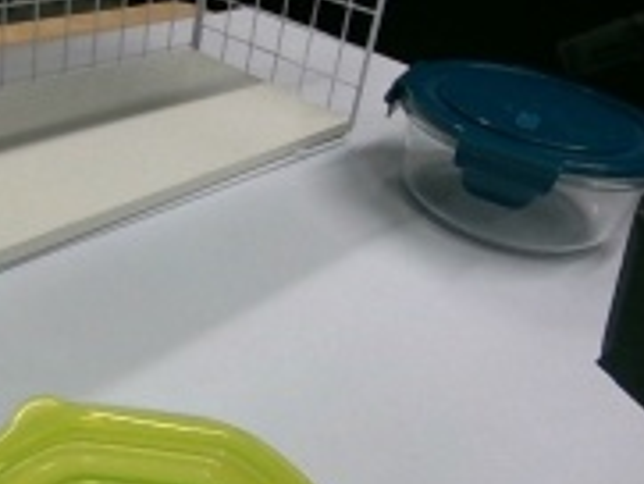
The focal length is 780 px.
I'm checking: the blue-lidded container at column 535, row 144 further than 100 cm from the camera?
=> no
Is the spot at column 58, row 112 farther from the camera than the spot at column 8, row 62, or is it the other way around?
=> Checking the spot at column 58, row 112 against the spot at column 8, row 62, the farther from the camera turns out to be the spot at column 8, row 62.
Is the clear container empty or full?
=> Empty
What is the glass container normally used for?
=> Storing food
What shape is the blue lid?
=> The blue lid is round.
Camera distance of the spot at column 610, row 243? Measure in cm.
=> Seen from the camera, the spot at column 610, row 243 lies at a depth of 49.7 cm.
